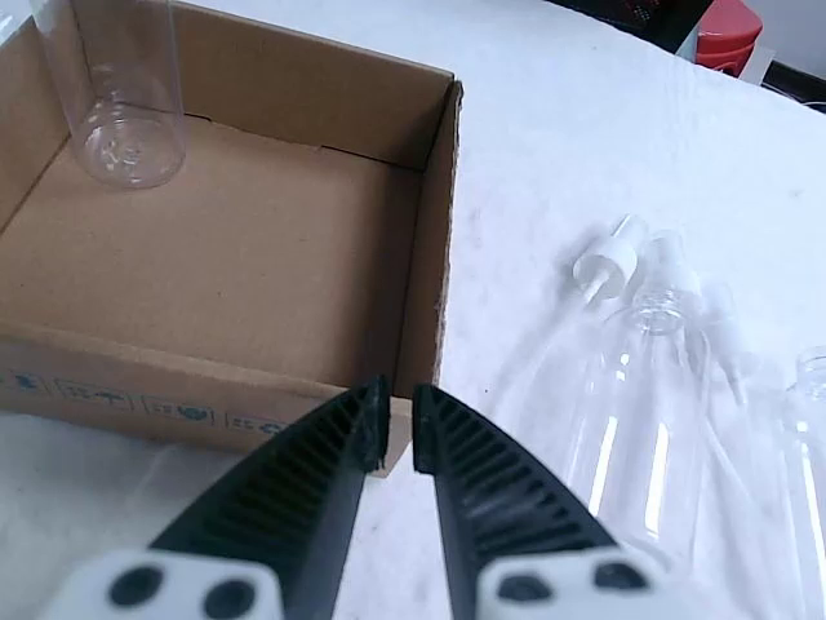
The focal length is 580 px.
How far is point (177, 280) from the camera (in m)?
0.271
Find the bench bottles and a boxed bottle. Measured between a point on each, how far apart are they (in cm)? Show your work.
Bench bottles: at (645, 428), depth ≈ 26.3 cm
Boxed bottle: at (123, 91), depth ≈ 26.4 cm
Gap in the image plane ≈ 28.1 cm
Depth gap = 26.4 - 26.3 = 0.1 cm
Distance = √(gap in the image plane² + depth gap²) = √(28.1² + 0.1²) = 28.1 cm
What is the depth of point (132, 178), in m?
0.289
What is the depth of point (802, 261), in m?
0.357
